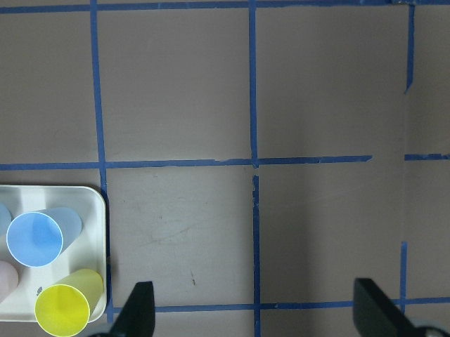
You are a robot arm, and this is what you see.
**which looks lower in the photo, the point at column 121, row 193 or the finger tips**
The finger tips

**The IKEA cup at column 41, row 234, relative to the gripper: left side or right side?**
Left

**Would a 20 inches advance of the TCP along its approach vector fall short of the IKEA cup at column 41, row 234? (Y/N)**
N

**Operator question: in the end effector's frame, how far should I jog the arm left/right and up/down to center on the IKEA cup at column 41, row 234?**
11.4 inches to the left and 3.0 inches down

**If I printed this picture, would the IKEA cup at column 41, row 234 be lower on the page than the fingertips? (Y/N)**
N

